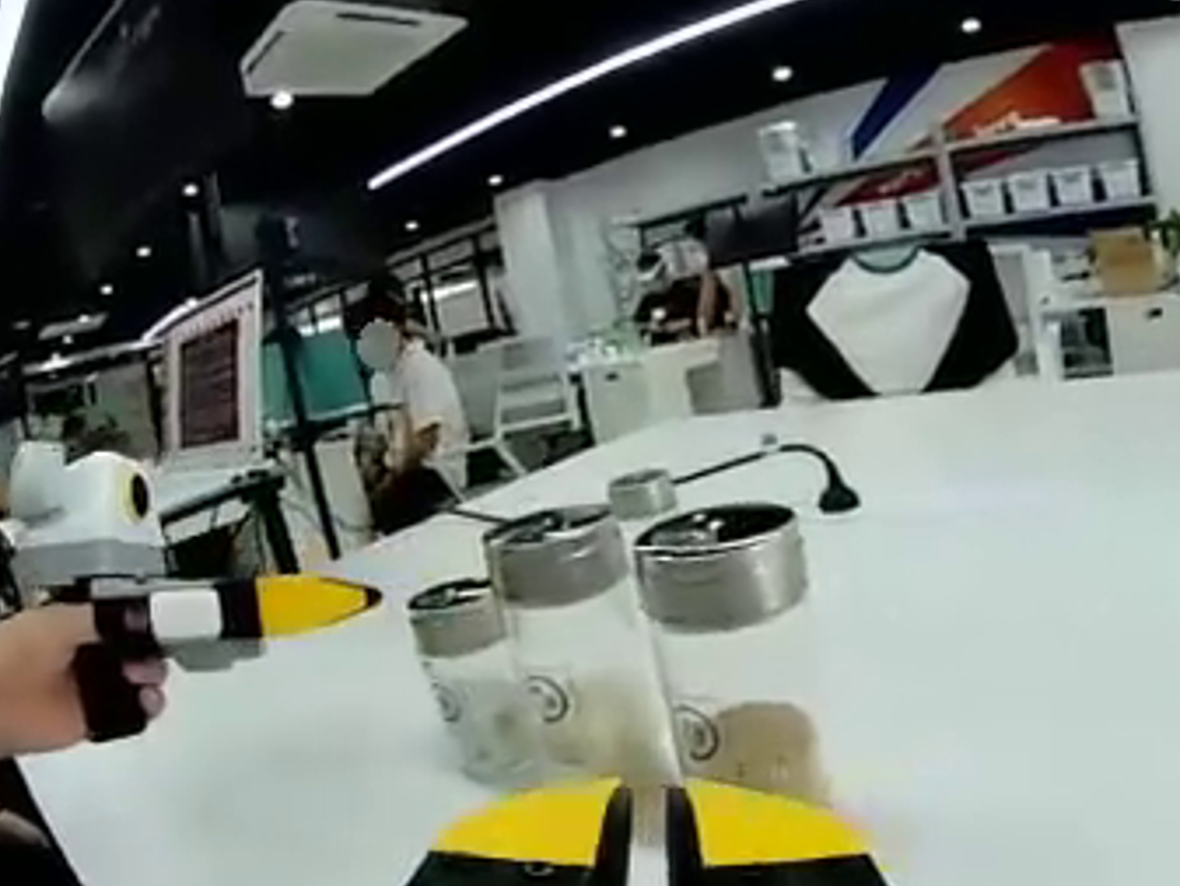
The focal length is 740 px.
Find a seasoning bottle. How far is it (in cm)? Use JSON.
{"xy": [719, 572], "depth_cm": 21.6}
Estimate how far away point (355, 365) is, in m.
1.997
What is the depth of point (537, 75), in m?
4.224
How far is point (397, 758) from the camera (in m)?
0.351
